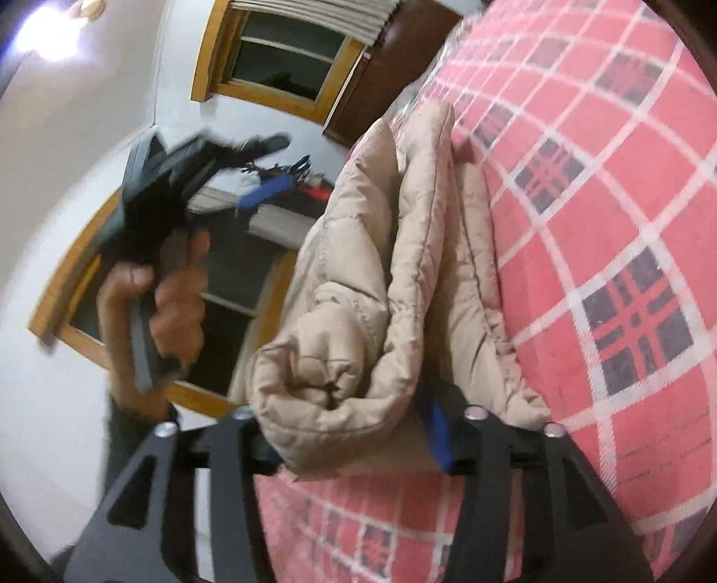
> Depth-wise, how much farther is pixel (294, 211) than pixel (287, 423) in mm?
2307
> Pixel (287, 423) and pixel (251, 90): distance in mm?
3275
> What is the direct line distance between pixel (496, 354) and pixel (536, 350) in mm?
17
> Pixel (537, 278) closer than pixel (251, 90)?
yes
